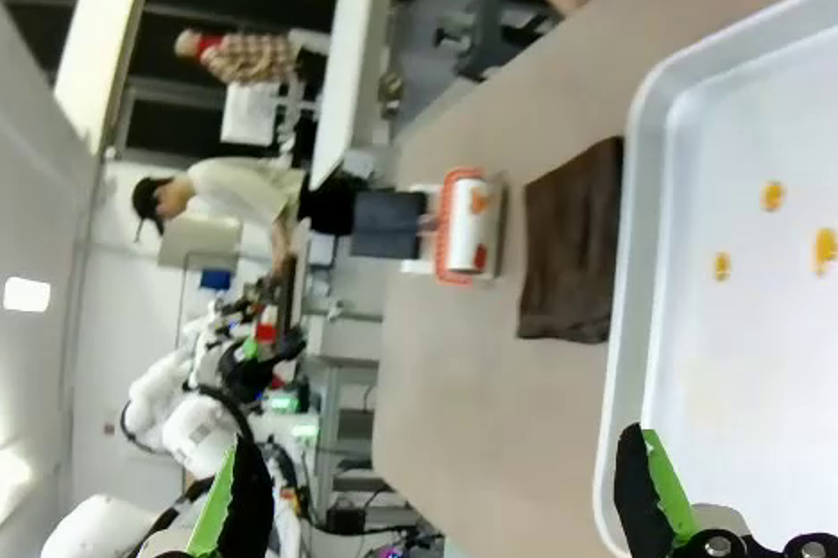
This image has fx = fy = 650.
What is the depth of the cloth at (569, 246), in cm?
60.0
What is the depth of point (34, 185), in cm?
405.8
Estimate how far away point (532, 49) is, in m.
0.723
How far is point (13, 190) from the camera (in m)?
3.641
